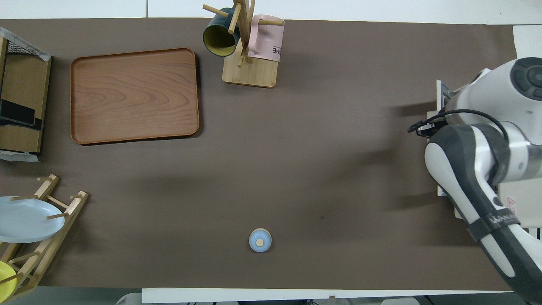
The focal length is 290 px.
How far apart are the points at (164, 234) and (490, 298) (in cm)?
174.8
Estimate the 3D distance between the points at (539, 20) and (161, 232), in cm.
129.6
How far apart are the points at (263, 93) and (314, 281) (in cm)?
56.2
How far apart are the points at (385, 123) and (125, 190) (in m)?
0.788
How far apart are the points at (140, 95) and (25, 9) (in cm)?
46.0
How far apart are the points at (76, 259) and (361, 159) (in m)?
0.860
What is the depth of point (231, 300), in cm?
81.4
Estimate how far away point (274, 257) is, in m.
0.828
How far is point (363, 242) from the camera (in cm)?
83.6
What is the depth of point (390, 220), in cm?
84.1
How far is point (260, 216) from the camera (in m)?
0.838
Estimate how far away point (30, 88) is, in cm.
85.0
